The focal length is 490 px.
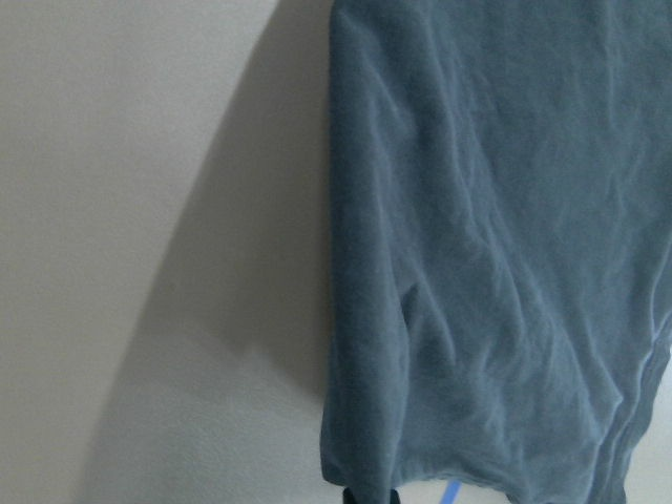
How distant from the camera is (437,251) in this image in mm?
221

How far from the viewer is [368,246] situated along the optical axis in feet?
0.578

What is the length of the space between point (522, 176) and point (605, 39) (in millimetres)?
99

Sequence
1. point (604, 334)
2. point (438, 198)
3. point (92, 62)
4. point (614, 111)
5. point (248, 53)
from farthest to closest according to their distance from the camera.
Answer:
point (604, 334) > point (614, 111) > point (438, 198) > point (248, 53) > point (92, 62)

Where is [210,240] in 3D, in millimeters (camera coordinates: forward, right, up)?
(174, -45, 5)

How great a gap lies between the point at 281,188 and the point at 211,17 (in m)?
0.062

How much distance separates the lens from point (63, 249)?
15.1cm

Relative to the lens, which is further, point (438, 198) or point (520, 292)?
point (520, 292)

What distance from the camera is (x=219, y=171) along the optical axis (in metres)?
0.172

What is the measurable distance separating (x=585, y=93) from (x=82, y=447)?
0.289m

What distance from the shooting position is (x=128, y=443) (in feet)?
0.558

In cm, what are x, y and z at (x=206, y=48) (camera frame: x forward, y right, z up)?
(16.4, -4.4, 6.9)

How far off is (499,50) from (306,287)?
145 mm

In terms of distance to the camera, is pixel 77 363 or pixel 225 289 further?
pixel 225 289

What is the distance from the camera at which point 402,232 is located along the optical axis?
0.209 meters

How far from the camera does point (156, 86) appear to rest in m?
0.158

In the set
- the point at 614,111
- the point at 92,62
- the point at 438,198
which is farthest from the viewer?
the point at 614,111

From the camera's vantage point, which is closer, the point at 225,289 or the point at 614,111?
the point at 225,289

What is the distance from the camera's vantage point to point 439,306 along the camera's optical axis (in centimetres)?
22.8

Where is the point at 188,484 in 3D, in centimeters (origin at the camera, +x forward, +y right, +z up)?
(18.4, -5.6, -8.7)

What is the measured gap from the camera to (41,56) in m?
0.141

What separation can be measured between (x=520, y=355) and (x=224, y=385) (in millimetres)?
160

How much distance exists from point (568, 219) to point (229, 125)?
0.201m
